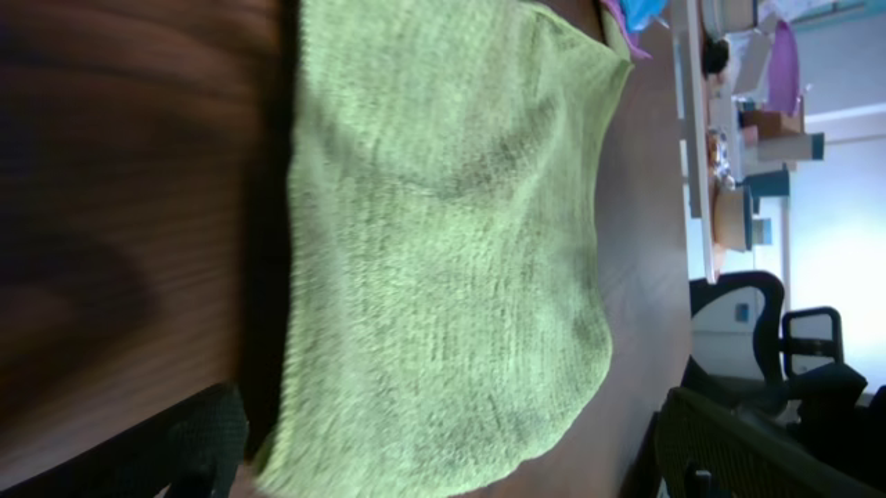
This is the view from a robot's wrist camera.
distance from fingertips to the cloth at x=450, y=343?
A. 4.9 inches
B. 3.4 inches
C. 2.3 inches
A
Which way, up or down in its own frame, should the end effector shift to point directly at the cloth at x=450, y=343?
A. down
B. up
A
